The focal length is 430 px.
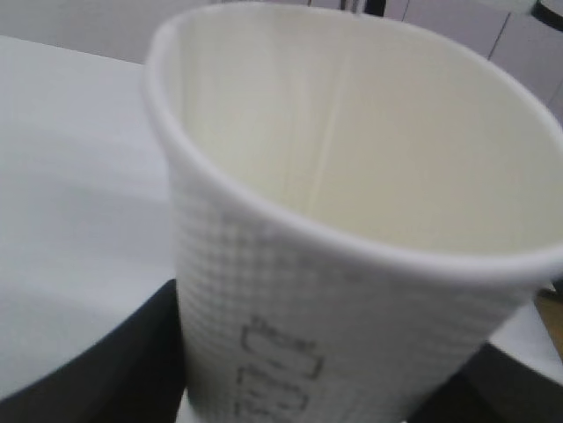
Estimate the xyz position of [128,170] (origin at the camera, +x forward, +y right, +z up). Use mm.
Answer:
(347, -122, 21)

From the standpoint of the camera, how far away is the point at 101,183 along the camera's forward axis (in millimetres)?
328

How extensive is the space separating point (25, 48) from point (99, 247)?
329 mm

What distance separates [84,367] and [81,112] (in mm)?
379

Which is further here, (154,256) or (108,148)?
(108,148)

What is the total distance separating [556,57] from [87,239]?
2.090ft

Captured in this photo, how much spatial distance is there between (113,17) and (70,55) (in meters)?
0.11

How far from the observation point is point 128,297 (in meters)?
0.25

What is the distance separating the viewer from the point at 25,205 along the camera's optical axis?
11.53 inches

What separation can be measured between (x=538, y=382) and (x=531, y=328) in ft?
0.88

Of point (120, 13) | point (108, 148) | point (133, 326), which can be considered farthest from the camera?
point (120, 13)

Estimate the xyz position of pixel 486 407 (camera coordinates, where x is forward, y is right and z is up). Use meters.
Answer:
(0.063, 0.029, -0.030)

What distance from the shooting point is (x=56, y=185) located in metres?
0.32

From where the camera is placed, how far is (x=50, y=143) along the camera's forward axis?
1.162 feet

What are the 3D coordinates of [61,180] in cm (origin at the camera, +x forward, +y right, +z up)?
(32.1, -16.2, 1.3)

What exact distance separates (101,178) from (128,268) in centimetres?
9.5

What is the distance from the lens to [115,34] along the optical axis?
583mm

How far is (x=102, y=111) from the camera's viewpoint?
1.341ft

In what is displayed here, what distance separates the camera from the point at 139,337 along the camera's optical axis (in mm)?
78

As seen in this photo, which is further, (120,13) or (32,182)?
(120,13)

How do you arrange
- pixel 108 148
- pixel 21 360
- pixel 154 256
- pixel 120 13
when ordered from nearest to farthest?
pixel 21 360
pixel 154 256
pixel 108 148
pixel 120 13

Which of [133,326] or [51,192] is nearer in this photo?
[133,326]

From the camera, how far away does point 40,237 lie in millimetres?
274
